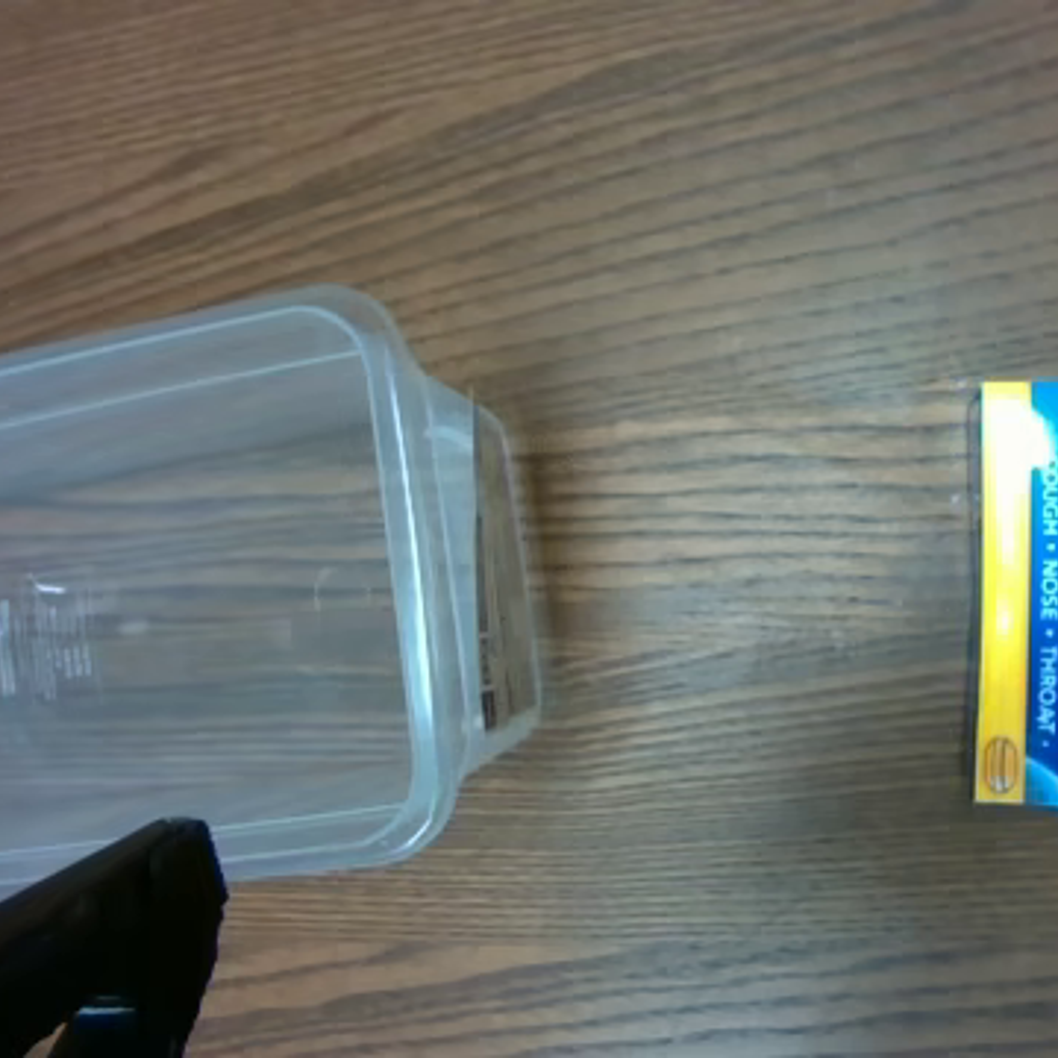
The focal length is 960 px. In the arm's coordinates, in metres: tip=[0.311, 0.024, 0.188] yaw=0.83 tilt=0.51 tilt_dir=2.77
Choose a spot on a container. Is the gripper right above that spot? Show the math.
Container: pixel (192, 501)
Going straight down, the gripper lands at: (789, 667)
Error right in the picture ≈ -0.211 m
Error up in the picture ≈ 0.052 m
Picture right, in the arm's axes = (cos(yaw), sin(yaw)) = (cos(0.83), sin(0.83)) = (0.675, 0.738)
Picture up, in the arm's axes = (-sin(yaw), cos(yaw)) = (-0.738, 0.675)
Move = error right × picture right + error up × picture up = -0.211 × (0.675, 0.738) + 0.052 × (-0.738, 0.675) = (-0.181, -0.121) m
New position = tip + move = (0.311, 0.024) + (-0.181, -0.121) = (0.130, -0.097) m
Distance to move = √((-0.181)² + (-0.121)²) = 0.218 m
Lined up (within 0.02 m)? 0.218 ≥ 0.02, so no
